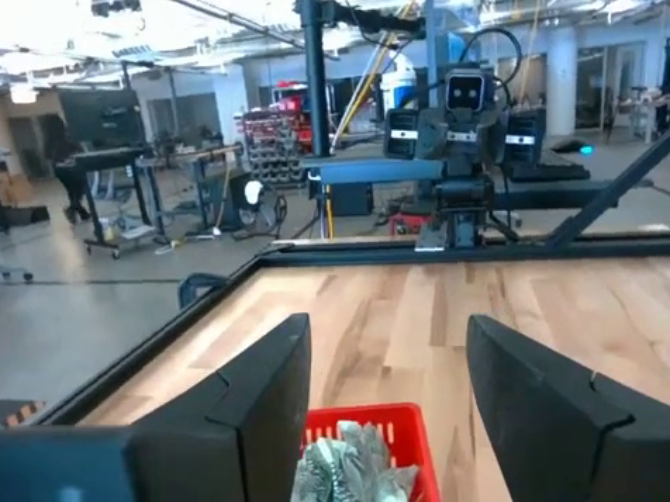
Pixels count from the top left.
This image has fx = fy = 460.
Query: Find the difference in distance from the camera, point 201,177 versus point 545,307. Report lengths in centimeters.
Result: Subtracting the depth of point 545,307 from that of point 201,177 gives 306 centimetres.
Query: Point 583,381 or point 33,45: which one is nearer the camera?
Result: Measured from the camera, the closer of point 583,381 and point 33,45 is point 583,381.
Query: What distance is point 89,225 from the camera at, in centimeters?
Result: As far as I can tell, point 89,225 is 391 centimetres from the camera.
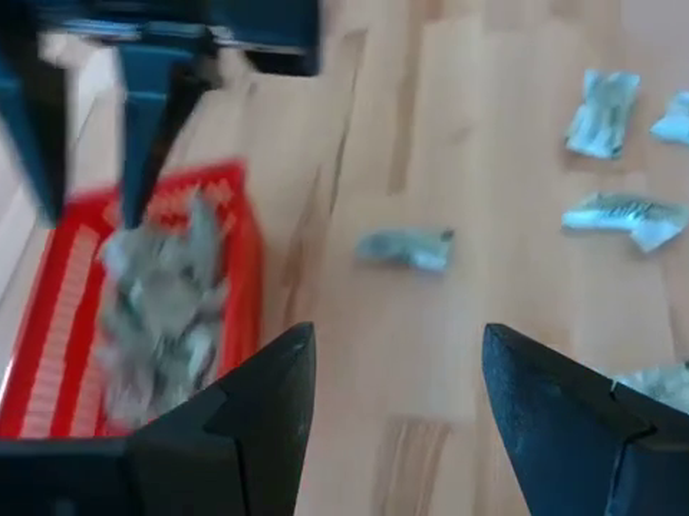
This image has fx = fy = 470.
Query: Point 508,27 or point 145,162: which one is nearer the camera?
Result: Measured from the camera, the closer of point 508,27 and point 145,162 is point 145,162.
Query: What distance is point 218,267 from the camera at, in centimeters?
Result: As far as I can tell, point 218,267 is 25 centimetres from the camera.
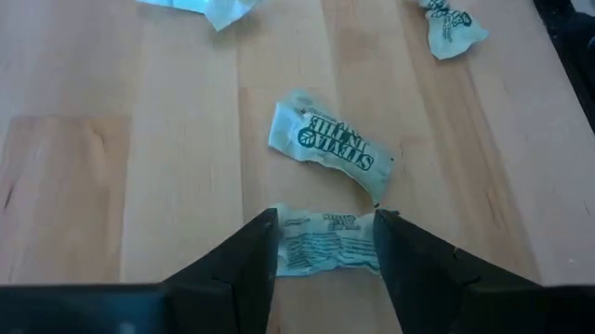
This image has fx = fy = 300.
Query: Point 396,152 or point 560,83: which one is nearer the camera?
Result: Measured from the camera, the closer of point 396,152 and point 560,83 is point 396,152.
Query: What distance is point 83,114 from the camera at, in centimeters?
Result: As far as I can tell, point 83,114 is 12 centimetres from the camera.
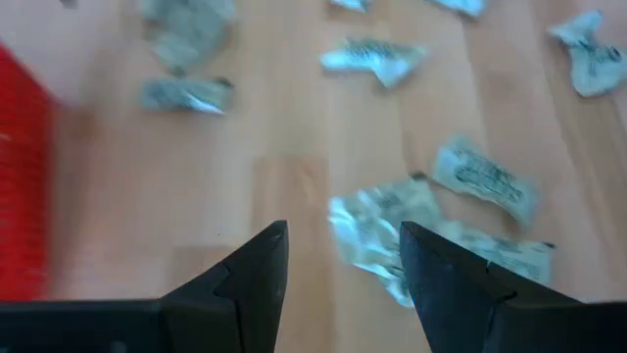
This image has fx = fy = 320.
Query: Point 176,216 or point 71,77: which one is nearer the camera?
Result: Measured from the camera, the closer of point 176,216 and point 71,77 is point 176,216.
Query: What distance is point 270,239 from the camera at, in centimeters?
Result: As far as I can tell, point 270,239 is 9 centimetres from the camera.
